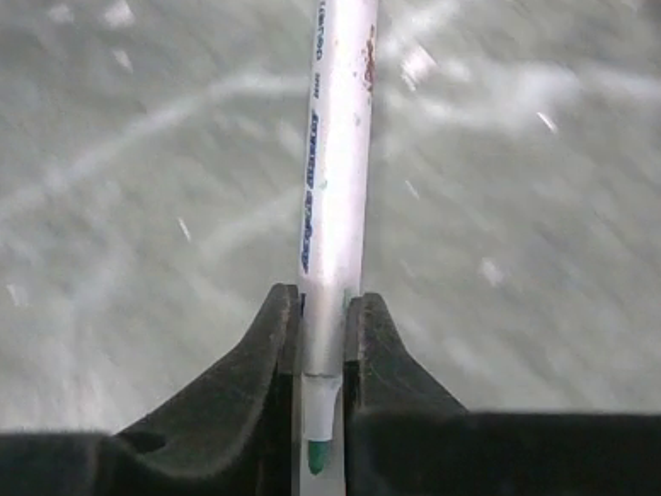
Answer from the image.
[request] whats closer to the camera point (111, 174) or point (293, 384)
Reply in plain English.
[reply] Out of point (111, 174) and point (293, 384), closest to the camera is point (293, 384).
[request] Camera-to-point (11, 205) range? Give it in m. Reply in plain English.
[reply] Measured from the camera, point (11, 205) is 0.164 meters away.
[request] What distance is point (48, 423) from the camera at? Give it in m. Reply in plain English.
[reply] The depth of point (48, 423) is 0.163 meters.
